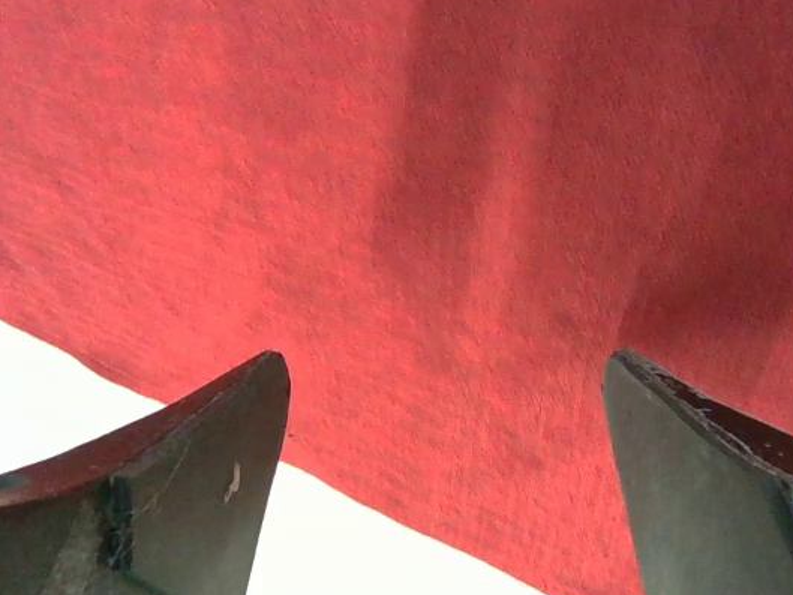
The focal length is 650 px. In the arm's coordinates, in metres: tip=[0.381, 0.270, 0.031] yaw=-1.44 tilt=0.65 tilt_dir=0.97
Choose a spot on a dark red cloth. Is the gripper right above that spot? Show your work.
Dark red cloth: pixel (435, 152)
Going straight down, the gripper lands at: (495, 314)
Error right in the image ≈ -0.017 m
Error up in the image ≈ 0.042 m
Image right, in the arm's axes = (cos(yaw), sin(yaw)) = (cos(-1.44), sin(-1.44)) = (0.130, -0.991)
Image up, in the arm's axes = (-sin(yaw), cos(yaw)) = (0.991, 0.130)
Move = error right × image right + error up × image up = -0.017 × (0.130, -0.991) + 0.042 × (0.991, 0.130) = (0.039, 0.022) m
New position = tip + move = (0.381, 0.270) + (0.039, 0.022) = (0.420, 0.292) m
Distance to move = √(0.039² + 0.022²) = 0.045 m
Lined up (within 0.02 m)? 0.045 ≥ 0.02, so no
